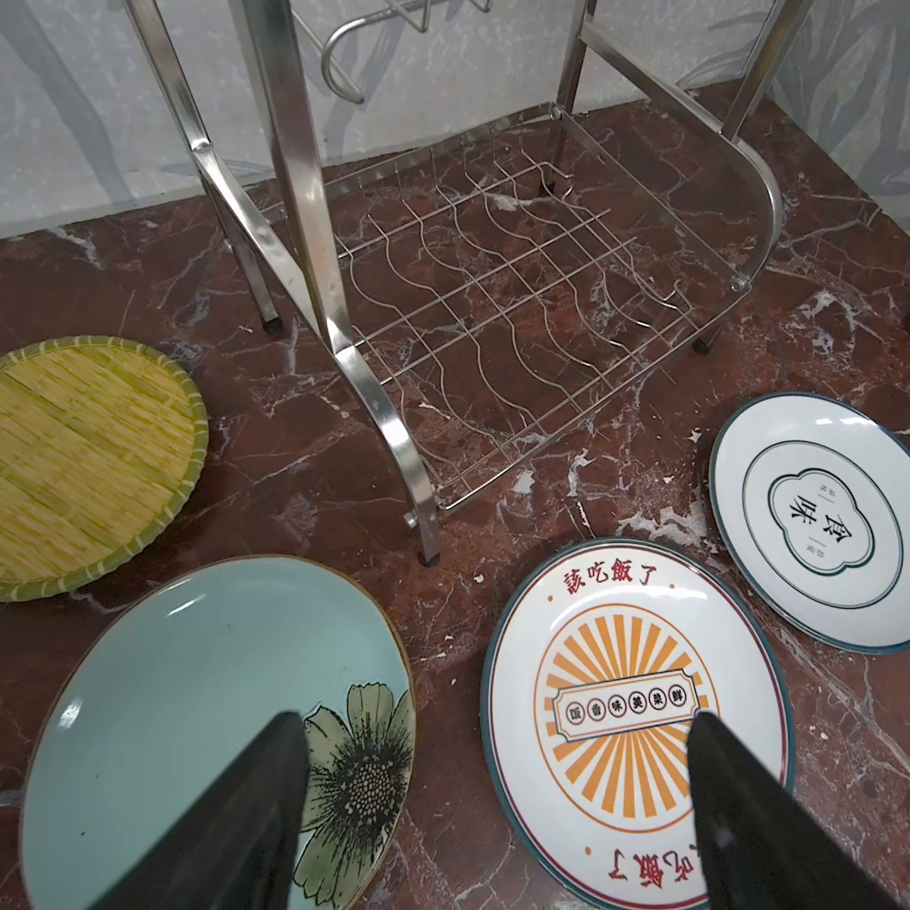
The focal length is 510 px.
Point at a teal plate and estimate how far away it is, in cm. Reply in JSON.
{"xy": [261, 636], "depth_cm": 31.8}
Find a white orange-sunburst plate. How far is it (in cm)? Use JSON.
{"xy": [630, 646], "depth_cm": 34.9}
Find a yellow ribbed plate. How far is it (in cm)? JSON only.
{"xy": [48, 465], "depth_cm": 34.6}
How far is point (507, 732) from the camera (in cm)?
30.9
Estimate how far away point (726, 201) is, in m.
0.58
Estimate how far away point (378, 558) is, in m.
0.36
